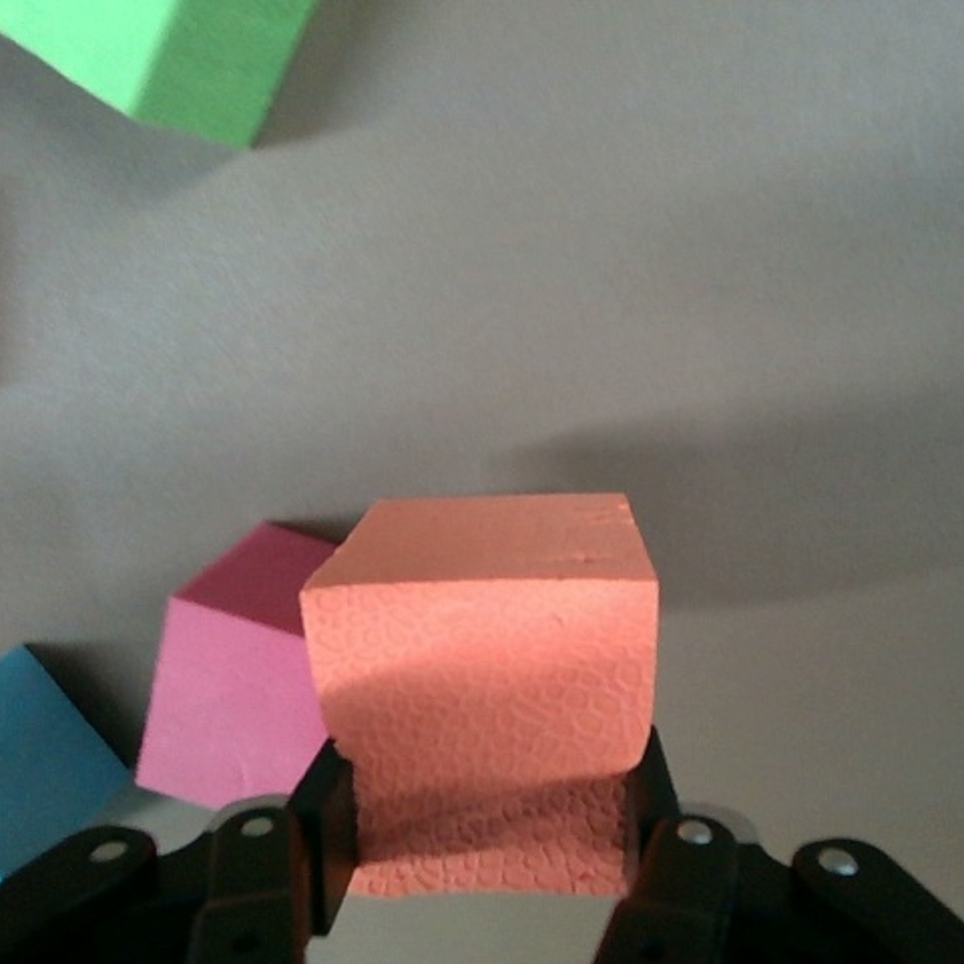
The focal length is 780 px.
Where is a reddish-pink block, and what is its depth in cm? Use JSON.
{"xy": [231, 724], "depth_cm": 20.7}
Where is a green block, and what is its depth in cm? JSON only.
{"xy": [183, 65], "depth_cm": 17.2}
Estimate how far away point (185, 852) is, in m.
0.12
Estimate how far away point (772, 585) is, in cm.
25.0
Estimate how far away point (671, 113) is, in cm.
21.2
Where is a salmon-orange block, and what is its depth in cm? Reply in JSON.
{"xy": [483, 631], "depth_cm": 12.9}
